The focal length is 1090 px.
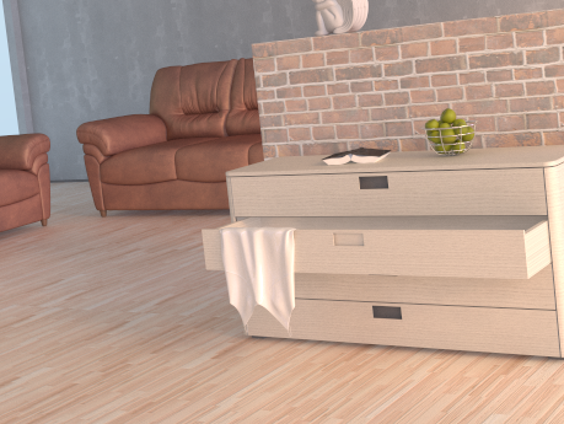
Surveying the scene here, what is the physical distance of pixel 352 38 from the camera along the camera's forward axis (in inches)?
159

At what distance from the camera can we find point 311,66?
4146 mm

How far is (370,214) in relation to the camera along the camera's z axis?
3622 millimetres

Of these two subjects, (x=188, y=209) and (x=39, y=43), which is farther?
(x=39, y=43)

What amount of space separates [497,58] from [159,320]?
1.68 meters

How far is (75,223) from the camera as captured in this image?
725cm

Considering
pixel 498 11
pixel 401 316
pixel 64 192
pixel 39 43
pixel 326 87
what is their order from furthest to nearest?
pixel 39 43, pixel 64 192, pixel 498 11, pixel 326 87, pixel 401 316

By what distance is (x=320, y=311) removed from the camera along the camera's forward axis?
379 centimetres

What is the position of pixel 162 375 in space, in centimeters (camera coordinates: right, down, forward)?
(-40, 54, 365)

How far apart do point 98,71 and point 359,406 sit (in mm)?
6700

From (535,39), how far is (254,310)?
1.35 metres

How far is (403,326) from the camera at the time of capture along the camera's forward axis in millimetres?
3640

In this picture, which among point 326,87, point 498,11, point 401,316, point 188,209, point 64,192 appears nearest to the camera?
point 401,316

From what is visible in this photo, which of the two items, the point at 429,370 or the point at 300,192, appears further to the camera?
the point at 300,192

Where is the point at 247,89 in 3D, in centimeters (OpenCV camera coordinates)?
(-23, -84, 740)

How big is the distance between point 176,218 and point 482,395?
405 cm

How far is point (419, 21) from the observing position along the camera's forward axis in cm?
779

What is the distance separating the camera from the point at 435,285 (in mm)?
3551

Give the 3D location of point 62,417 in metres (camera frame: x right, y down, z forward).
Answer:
(-0.67, 0.62, 3.32)

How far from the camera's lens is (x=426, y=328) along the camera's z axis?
360 cm

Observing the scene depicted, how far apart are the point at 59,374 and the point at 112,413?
532 mm

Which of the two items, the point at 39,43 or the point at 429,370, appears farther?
the point at 39,43

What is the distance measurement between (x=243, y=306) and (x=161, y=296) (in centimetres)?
119
